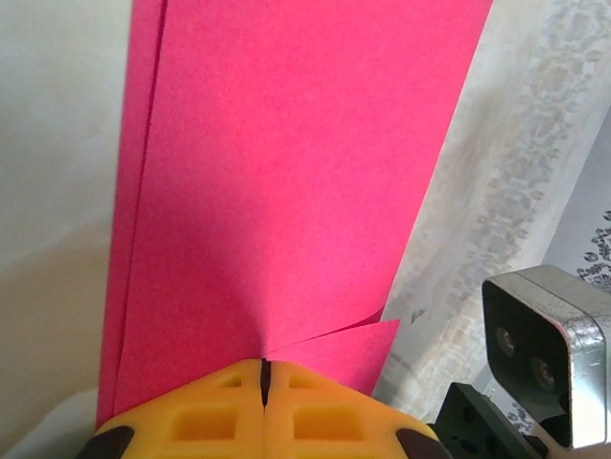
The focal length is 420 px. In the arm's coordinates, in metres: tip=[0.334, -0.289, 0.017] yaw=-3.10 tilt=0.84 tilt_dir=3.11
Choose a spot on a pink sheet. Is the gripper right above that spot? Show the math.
Pink sheet: pixel (309, 85)
Spot straight below the gripper: (255, 376)
Gap right in the image ≈ 0.012 m
Gap up in the image ≈ 0.063 m
Image right, in the arm's axes = (cos(yaw), sin(yaw)) = (cos(-3.10), sin(-3.10)) = (-0.999, -0.042)
Image up, in the arm's axes = (-sin(yaw), cos(yaw)) = (0.042, -0.999)
Move = gap right · image right + gap up · image up = 0.012 · (-0.999, -0.042) + 0.063 · (0.042, -0.999) = (-0.009, -0.063) m
New position = tip + move = (0.334, -0.289) + (-0.009, -0.063) = (0.325, -0.352) m
Length of the move = √((-0.009)² + (-0.063)²) = 0.064 m
Lined up (within 0.02 m)? 0.064 ≥ 0.02, so no
